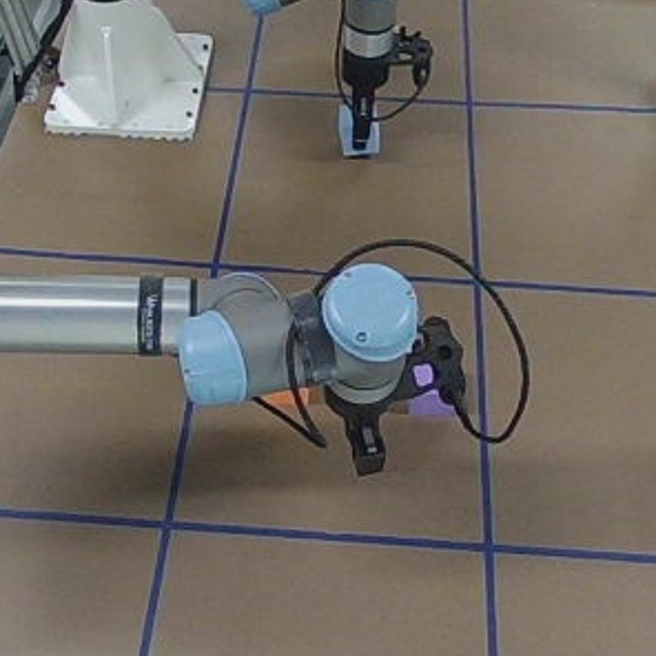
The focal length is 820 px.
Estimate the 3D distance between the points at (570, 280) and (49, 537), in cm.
81.1
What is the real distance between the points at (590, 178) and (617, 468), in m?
0.52
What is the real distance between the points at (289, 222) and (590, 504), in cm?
60.7
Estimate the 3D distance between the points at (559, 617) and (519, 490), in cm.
15.6
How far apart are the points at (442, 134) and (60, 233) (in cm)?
65.7
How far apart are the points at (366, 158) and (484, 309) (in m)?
0.34
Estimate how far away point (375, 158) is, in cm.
136.7
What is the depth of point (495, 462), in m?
1.07
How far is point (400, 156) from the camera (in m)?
1.39
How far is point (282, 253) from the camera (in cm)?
126.4
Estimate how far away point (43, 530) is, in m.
1.02
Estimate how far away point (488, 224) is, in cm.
130.1
